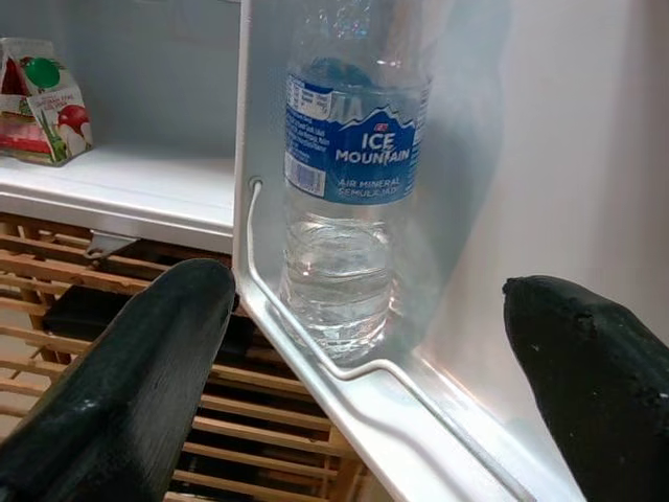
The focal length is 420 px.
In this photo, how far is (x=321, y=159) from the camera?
155mm

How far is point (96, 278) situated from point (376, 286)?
0.281 metres

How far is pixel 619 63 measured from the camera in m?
0.123

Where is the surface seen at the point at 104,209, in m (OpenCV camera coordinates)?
(-0.213, -0.034, 0.387)

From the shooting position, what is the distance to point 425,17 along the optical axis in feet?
0.490

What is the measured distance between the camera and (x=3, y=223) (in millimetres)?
415

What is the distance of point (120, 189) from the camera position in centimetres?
41.4

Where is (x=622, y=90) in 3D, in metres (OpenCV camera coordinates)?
(0.085, -0.046, 0.123)

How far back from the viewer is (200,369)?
0.083 m

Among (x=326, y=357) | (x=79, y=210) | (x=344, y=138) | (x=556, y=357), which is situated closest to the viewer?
(x=556, y=357)

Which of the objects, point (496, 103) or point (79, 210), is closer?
point (496, 103)

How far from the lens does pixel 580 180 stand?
138 mm

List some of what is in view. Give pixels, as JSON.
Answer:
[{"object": "wire rail", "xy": [392, 367]}]

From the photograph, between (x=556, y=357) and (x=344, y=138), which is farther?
(x=344, y=138)

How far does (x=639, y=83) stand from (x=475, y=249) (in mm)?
81

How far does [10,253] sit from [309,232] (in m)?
0.371

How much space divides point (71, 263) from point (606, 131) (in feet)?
1.379

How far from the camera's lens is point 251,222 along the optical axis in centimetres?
22.0
